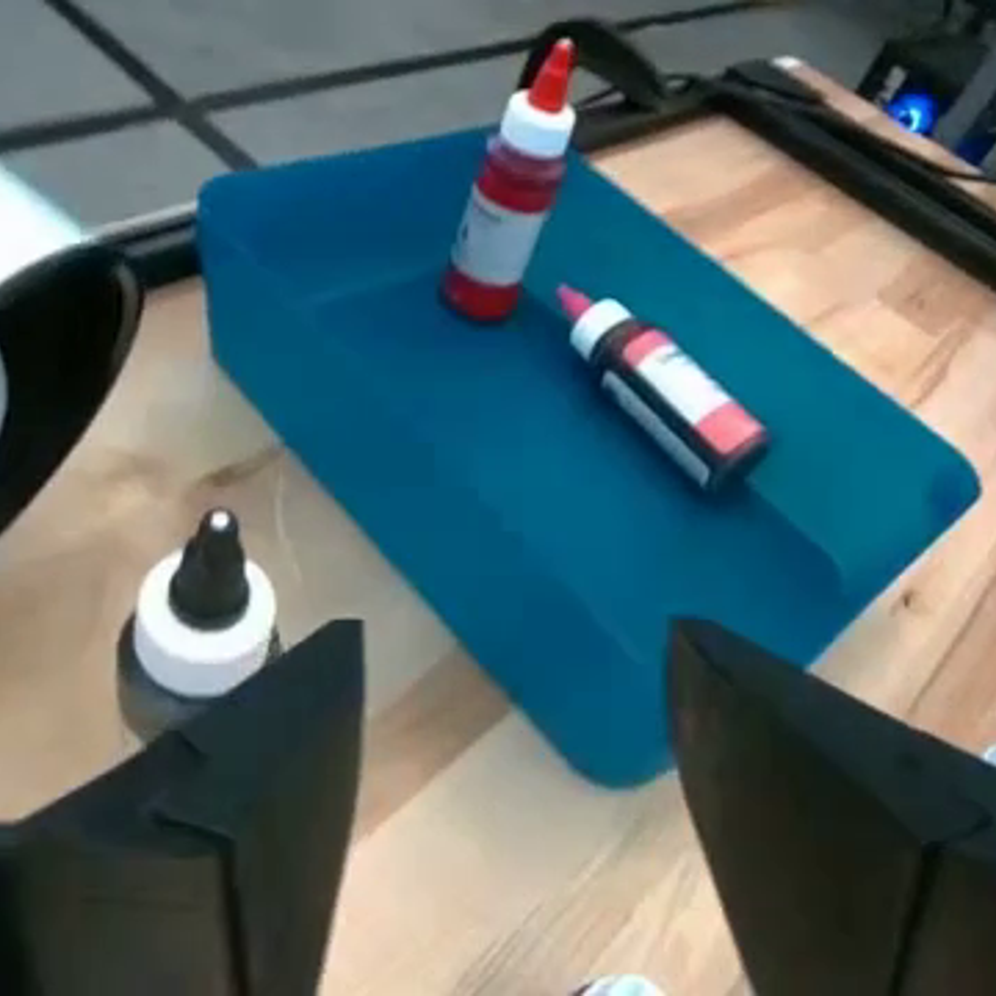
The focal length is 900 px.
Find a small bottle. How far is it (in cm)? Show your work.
Position in the image: (684, 410)
Edges: (622, 409), (679, 352)
Size in the image = sqrt((679 - 622)**2 + (409 - 352)**2) = 81 px
Real size ~ 3.3 cm
Depth = focal length * real size / size in the image = 900 * 3.3 / 81 = 36.7 cm
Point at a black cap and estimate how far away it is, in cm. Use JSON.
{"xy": [208, 585], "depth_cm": 16.0}
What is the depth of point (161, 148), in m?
1.92
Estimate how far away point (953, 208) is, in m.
0.65
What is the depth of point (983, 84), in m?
1.62
